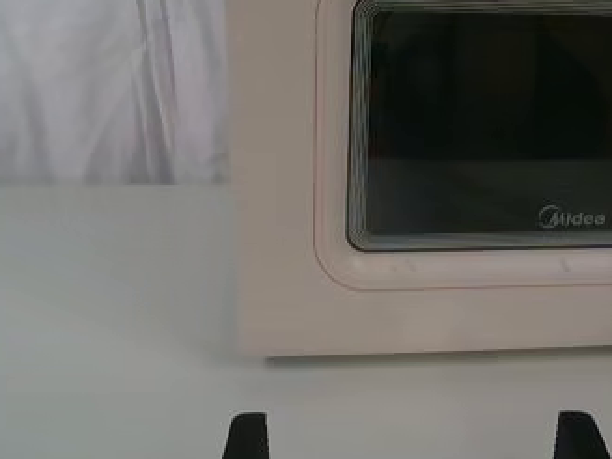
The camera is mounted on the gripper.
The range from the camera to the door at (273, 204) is 0.344 m.
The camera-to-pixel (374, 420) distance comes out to 0.364 m.
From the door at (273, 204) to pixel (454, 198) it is 0.087 m.
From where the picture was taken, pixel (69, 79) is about 0.674 m away.
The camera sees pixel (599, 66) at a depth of 0.327 m.
